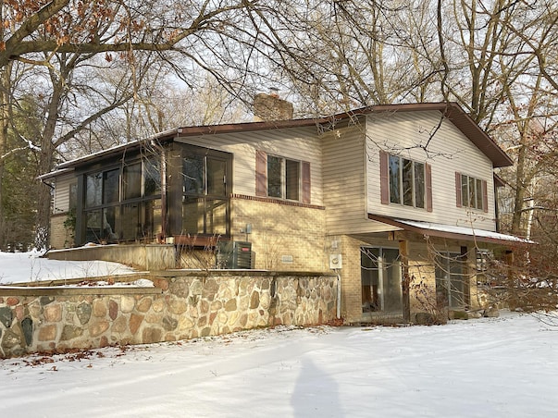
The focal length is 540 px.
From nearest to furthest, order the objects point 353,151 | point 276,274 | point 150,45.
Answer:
point 150,45, point 276,274, point 353,151

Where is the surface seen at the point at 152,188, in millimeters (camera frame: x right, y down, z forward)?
(-3175, -522, 13526)

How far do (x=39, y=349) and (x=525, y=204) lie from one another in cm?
3278

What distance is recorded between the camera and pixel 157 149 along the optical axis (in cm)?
1298

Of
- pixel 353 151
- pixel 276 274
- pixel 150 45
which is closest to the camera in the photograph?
pixel 150 45

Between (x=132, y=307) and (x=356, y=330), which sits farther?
(x=356, y=330)

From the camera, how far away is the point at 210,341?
9.85 m

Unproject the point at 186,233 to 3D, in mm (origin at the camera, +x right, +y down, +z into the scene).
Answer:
(-2197, 582, 12822)

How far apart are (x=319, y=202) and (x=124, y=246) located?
241 inches

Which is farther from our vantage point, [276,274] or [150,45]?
[276,274]

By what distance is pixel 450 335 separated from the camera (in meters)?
11.3

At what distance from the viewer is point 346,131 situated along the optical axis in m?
15.4

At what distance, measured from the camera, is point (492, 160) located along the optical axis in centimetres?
2076

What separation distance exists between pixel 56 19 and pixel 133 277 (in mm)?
4586

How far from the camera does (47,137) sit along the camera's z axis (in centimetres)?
2240

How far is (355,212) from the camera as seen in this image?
49.7ft

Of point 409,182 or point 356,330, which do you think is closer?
point 356,330

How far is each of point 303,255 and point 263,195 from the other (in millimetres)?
2146

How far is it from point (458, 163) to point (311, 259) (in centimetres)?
696

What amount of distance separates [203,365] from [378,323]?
792 centimetres

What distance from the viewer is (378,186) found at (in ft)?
49.9

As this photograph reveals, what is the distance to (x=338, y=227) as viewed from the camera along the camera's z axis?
15.6 meters

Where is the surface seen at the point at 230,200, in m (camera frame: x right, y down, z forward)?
(-1.22, -0.22, 13.72)
